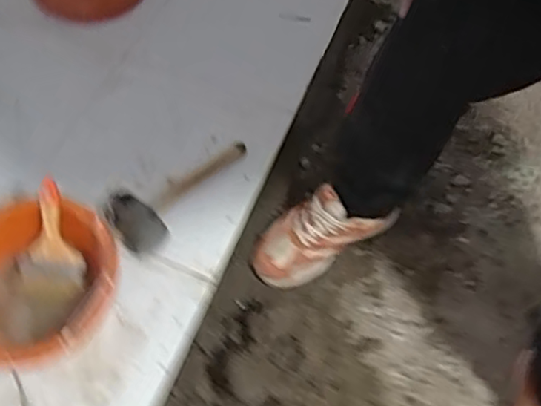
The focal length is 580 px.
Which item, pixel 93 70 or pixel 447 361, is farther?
pixel 93 70

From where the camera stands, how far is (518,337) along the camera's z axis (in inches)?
40.96

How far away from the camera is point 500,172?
4.091 feet

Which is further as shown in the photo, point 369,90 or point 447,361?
point 447,361

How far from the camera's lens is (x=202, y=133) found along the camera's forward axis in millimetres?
1144

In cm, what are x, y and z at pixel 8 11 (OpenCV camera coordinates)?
(-59.9, -43.7, 122.8)

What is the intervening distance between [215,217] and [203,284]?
123 millimetres

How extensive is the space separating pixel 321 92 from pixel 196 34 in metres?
0.324

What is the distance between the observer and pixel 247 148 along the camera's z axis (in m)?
1.129

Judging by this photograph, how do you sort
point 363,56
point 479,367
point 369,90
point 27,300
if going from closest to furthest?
point 369,90, point 27,300, point 479,367, point 363,56

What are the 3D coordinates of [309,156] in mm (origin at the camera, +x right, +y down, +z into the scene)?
(76, -94, 1184)

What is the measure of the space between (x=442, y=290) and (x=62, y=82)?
843mm

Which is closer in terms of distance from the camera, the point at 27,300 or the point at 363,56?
the point at 27,300

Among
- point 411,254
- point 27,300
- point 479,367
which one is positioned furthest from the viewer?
point 411,254

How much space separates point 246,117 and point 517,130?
0.575 m

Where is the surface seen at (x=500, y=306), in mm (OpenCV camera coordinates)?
(384, 170, 1070)

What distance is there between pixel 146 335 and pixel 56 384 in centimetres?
15.0

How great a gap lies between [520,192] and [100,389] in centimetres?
87.5

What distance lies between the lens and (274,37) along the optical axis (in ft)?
4.313

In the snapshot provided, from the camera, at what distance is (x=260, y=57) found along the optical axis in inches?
50.07

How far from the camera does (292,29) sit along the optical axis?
1.338m

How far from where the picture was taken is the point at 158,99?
1211mm

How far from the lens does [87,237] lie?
879 mm
